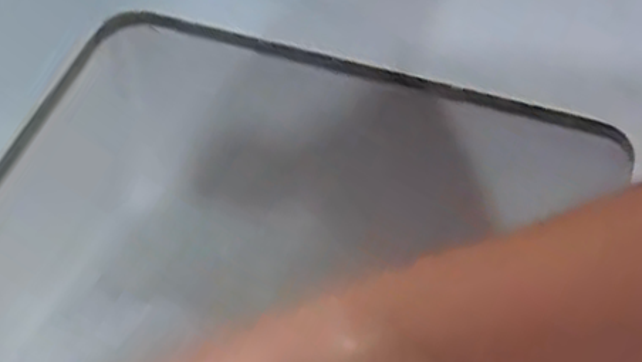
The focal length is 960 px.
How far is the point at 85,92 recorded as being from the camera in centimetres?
55.5

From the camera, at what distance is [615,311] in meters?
0.322

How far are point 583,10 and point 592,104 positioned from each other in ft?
0.182

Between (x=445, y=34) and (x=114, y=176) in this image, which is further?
(x=114, y=176)

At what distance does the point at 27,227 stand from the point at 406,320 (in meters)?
0.281

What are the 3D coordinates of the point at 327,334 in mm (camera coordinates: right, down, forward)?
(3, 52, 332)

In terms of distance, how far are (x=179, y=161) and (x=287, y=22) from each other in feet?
0.370

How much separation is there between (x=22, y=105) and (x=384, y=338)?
0.296 m

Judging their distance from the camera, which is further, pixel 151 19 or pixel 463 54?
pixel 151 19

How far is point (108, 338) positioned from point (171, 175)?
0.321 ft

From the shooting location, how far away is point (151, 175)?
57.5 cm

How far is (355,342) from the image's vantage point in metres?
0.332

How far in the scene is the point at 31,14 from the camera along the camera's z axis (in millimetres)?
541

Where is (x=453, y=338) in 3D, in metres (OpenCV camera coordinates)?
(0.046, 0.054, 0.332)

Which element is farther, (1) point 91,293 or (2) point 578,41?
(1) point 91,293

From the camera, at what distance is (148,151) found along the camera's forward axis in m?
0.573

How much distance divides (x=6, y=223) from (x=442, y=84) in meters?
0.244

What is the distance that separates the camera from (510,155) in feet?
1.585

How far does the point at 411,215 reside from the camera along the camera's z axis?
503mm

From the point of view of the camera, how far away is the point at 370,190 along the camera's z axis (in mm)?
512

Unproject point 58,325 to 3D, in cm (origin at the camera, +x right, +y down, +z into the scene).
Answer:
(-14.0, 7.7, 54.5)
